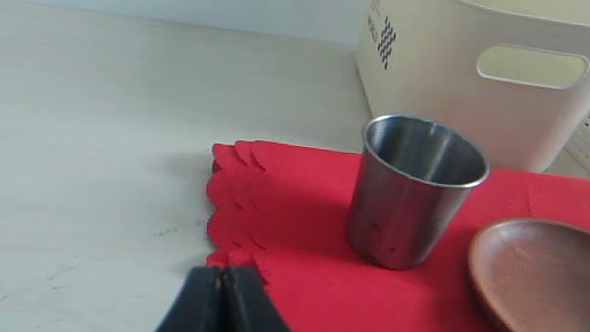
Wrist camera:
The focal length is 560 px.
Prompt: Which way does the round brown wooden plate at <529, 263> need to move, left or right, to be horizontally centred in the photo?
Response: left

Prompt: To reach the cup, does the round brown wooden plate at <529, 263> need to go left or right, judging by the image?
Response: left

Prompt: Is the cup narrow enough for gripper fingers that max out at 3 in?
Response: yes

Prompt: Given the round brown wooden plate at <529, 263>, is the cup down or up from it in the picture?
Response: up

